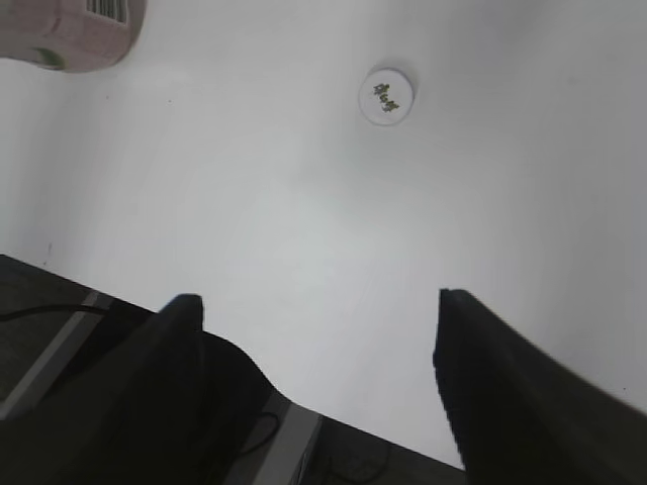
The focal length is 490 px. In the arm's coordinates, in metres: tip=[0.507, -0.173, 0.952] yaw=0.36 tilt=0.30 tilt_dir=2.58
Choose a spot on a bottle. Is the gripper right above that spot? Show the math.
Bottle: pixel (71, 35)
Spot straight below the gripper: (369, 213)
Offset right in the picture: about -0.141 m
Offset up in the picture: about 0.091 m
Picture right, in the arm's axes = (cos(yaw), sin(yaw)) = (cos(0.36), sin(0.36)) = (0.936, 0.352)
Picture up, in the arm's axes = (-sin(yaw), cos(yaw)) = (-0.352, 0.936)
Move = offset right * picture right + offset up * picture up = -0.141 * (0.936, 0.352) + 0.091 * (-0.352, 0.936) = (-0.164, 0.036) m
New position = tip + move = (0.507, -0.173) + (-0.164, 0.036) = (0.343, -0.137) m
Distance to move = sqrt((-0.164)^2 + 0.036^2) = 0.168 m
Lined up (within 0.02 m)? 0.168 >= 0.02, so no
